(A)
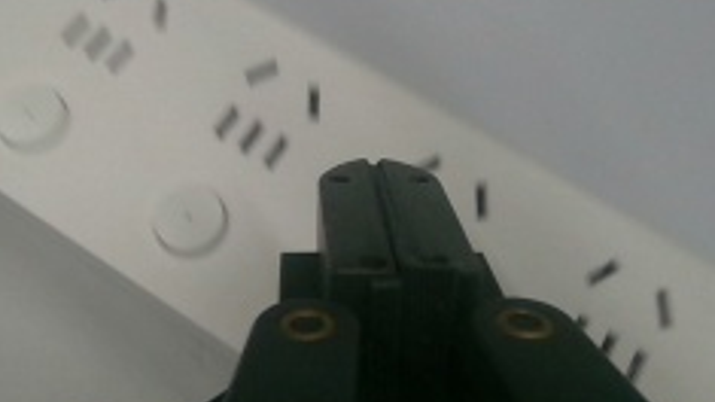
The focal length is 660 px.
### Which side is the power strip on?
left

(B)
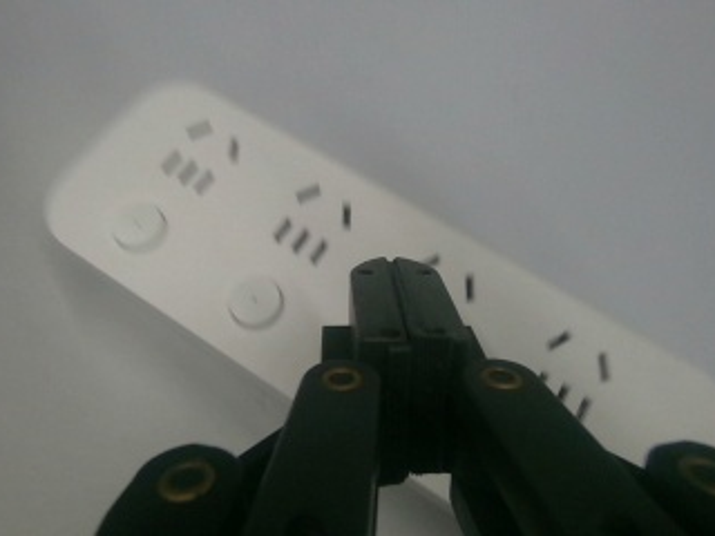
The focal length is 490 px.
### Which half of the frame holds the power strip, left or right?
left

